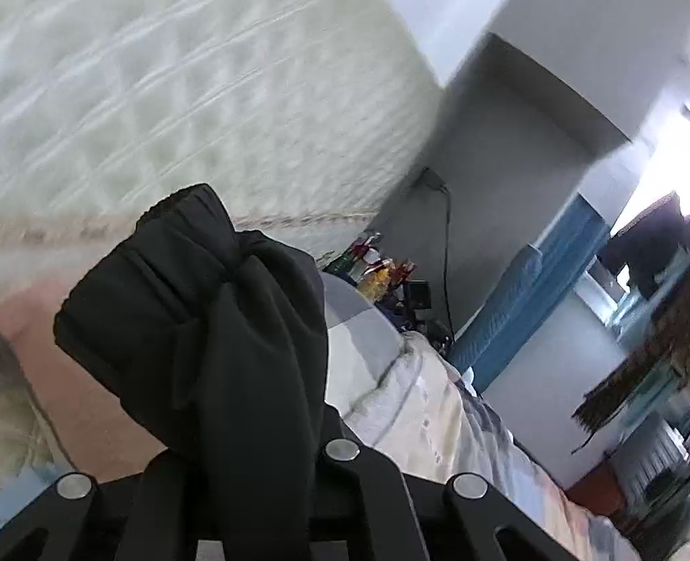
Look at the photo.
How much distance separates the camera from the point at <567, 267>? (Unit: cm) Around 189.7 cm.
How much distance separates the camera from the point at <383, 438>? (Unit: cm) Around 49.3 cm.
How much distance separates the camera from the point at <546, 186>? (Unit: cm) Around 121.6 cm.
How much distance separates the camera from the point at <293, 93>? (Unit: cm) Around 42.1 cm.
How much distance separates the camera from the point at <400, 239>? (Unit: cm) Around 139.9 cm.
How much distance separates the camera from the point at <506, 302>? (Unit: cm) Around 96.5 cm.
